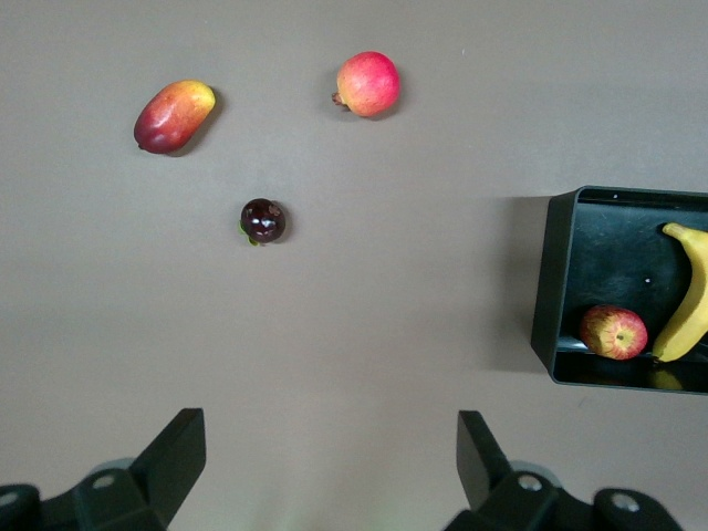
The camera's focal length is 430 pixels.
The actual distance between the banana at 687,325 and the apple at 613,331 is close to 0.112 meters.
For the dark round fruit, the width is 0.059 meters.
